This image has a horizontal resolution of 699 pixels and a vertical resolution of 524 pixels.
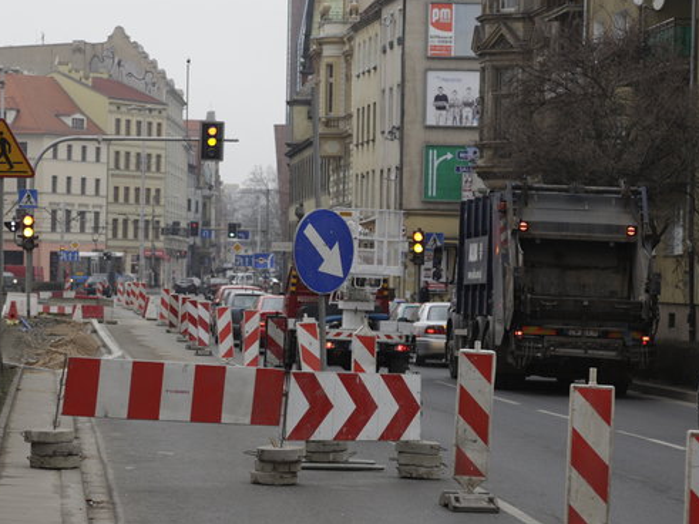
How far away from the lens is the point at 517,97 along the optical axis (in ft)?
131

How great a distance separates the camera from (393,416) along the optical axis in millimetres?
15615

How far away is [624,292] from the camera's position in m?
30.6

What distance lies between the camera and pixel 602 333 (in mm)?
29783

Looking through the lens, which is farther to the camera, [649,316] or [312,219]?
[649,316]

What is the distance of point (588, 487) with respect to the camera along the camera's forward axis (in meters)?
11.1

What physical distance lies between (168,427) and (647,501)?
824cm

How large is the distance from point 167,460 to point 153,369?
8.27 ft

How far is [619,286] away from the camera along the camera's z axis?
30598 millimetres

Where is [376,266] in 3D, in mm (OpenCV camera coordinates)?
(774, 143, 54063)

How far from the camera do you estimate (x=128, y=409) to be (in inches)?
604

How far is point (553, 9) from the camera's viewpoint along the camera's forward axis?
2318 inches

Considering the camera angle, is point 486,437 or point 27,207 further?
point 27,207

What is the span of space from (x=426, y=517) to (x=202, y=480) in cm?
292

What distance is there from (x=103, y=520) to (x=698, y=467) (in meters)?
6.01

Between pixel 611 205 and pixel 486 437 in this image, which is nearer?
pixel 486 437

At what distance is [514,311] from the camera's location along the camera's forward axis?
29.8 m

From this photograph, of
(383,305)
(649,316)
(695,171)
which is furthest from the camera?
(383,305)

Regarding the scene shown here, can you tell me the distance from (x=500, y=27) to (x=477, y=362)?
49.8 m

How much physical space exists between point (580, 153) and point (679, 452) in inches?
680

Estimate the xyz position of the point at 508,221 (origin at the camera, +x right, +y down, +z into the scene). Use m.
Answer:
(2.52, -0.64, 29.91)

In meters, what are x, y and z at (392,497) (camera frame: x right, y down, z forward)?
(0.34, 1.85, 14.84)

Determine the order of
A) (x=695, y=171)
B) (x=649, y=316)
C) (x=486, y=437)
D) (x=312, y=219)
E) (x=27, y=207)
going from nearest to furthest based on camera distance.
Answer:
(x=486, y=437) → (x=312, y=219) → (x=649, y=316) → (x=695, y=171) → (x=27, y=207)
